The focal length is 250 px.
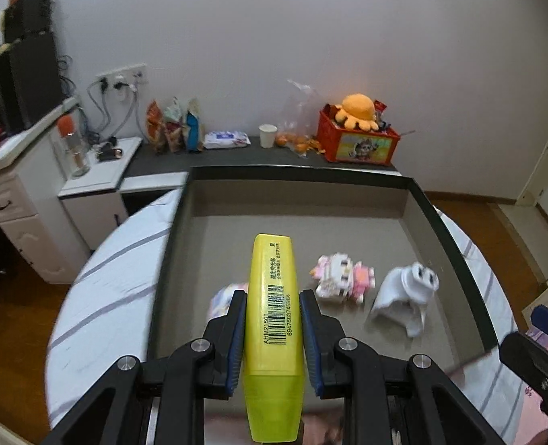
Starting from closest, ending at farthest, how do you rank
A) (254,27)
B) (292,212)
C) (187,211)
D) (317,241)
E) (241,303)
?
1. (241,303)
2. (187,211)
3. (317,241)
4. (292,212)
5. (254,27)

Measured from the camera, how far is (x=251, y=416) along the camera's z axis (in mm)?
83

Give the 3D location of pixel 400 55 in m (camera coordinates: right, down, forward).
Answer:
(0.604, -0.807, 0.872)

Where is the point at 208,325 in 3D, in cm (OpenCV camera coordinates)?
(-2.6, 4.1, 9.1)

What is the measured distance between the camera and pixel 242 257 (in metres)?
0.249

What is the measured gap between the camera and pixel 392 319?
0.208 metres

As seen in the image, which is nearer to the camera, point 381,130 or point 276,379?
point 276,379

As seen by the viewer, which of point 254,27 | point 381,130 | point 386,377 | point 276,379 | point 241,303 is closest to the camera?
point 386,377

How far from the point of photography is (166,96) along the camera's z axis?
91.2 centimetres

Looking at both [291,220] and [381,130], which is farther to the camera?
[381,130]

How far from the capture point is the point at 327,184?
28.7 centimetres

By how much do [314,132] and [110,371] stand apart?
1.204 meters

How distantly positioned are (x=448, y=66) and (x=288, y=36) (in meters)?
0.886

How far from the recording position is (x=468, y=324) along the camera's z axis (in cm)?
17.2

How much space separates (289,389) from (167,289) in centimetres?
13.0

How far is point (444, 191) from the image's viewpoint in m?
1.579

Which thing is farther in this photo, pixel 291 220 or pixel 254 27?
pixel 254 27

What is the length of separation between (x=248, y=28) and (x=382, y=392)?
1099 millimetres

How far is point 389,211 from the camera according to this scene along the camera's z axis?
0.312m

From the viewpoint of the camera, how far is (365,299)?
22.4 centimetres

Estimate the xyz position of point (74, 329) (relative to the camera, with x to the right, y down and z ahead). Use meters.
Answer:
(-0.195, 0.102, 0.165)

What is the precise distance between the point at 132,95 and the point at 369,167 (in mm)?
1100

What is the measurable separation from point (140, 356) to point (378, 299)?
21.5cm
